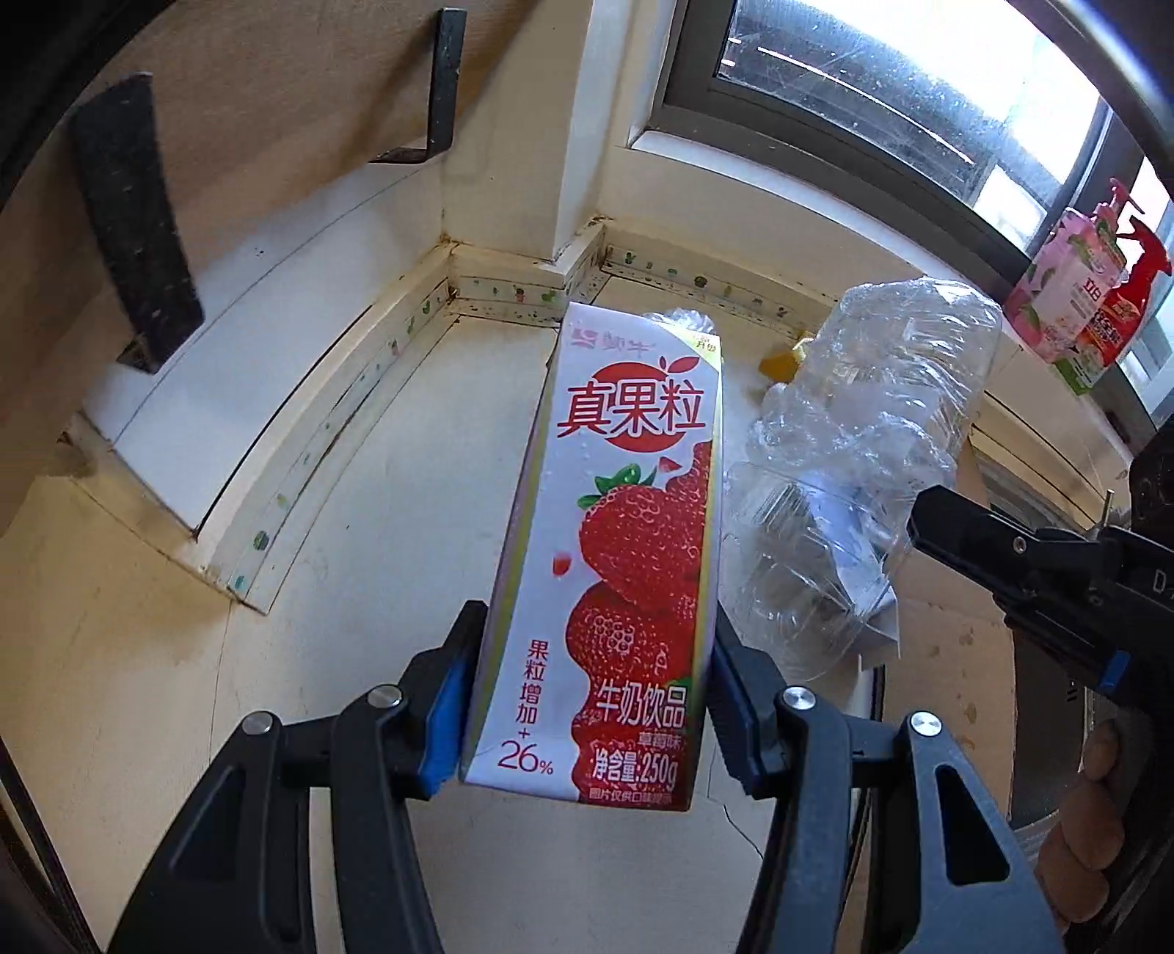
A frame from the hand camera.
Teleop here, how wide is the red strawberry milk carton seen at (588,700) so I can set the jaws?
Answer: Somewhere near 4.7 centimeters.
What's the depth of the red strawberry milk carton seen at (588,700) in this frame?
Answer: The red strawberry milk carton seen at (588,700) sits about 8.5 centimeters away.
